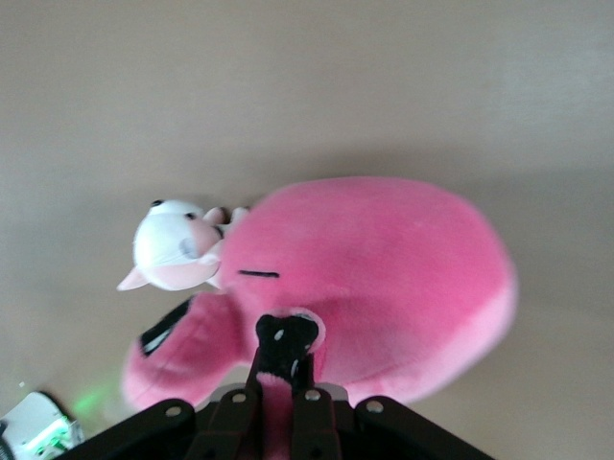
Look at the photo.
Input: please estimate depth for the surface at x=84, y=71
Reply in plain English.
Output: The surface at x=84, y=71 has a depth from the camera of 604 mm.
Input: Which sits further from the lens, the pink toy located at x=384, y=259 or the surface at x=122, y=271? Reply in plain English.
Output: From the camera's viewpoint, the farther of the surface at x=122, y=271 and the pink toy located at x=384, y=259 is the surface at x=122, y=271.
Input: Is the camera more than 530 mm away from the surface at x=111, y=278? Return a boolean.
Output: true
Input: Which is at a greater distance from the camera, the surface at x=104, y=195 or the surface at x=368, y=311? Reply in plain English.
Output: Ranking the surface at x=104, y=195 and the surface at x=368, y=311 by depth, the farther comes out as the surface at x=104, y=195.
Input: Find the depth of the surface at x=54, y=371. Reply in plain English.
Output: The photo places the surface at x=54, y=371 at a depth of 902 mm.
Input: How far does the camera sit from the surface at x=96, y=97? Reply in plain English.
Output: The scene depth at the surface at x=96, y=97 is 610 mm.
